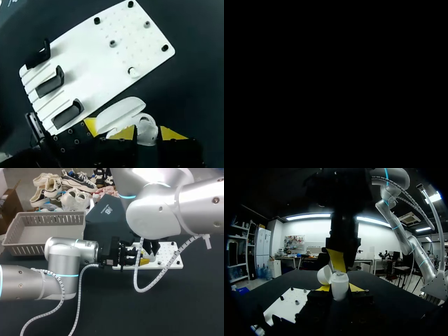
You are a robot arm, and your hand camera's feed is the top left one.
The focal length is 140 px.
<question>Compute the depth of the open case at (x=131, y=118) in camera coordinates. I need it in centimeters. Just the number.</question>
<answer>12.0</answer>
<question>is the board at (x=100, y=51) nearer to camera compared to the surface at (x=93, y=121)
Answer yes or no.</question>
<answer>no</answer>
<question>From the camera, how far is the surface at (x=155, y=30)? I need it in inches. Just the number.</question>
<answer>9.8</answer>
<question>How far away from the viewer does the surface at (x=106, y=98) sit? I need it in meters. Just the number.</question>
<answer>0.240</answer>
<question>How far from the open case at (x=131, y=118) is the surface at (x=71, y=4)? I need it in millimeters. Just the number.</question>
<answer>287</answer>
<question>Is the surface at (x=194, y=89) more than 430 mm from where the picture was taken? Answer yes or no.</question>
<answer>no</answer>
